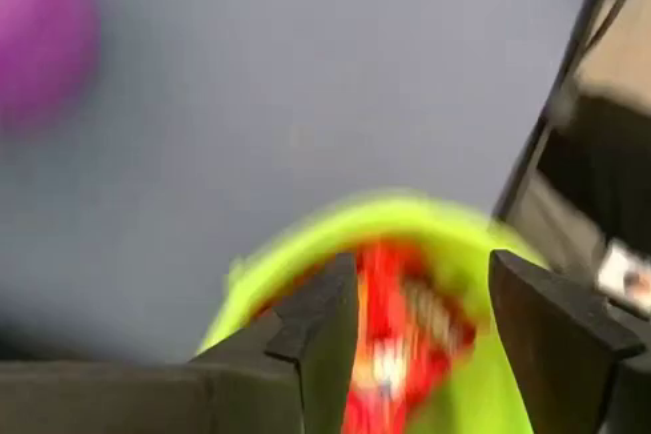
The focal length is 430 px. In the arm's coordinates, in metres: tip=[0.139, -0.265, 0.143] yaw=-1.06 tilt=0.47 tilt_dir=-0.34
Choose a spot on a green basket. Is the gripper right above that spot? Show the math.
Green basket: pixel (346, 225)
Spot straight below the gripper: (304, 220)
Offset right in the image ≈ -0.007 m, after correcting for the viewing angle (in raw pixels, the point is right of the landing spot)
Offset up in the image ≈ 0.008 m
Image right, in the arm's axes = (cos(yaw), sin(yaw)) = (cos(-1.06), sin(-1.06)) = (0.489, -0.872)
Image up, in the arm's axes = (-sin(yaw), cos(yaw)) = (0.872, 0.489)
Move = offset right · image right + offset up · image up = -0.007 · (0.489, -0.872) + 0.008 · (0.872, 0.489) = (0.004, 0.010) m
New position = tip + move = (0.139, -0.265) + (0.004, 0.010) = (0.143, -0.255) m
Length of the move = √(0.004² + 0.010²) = 0.011 m
Lined up (within 0.02 m)? 0.011 < 0.02, so yes
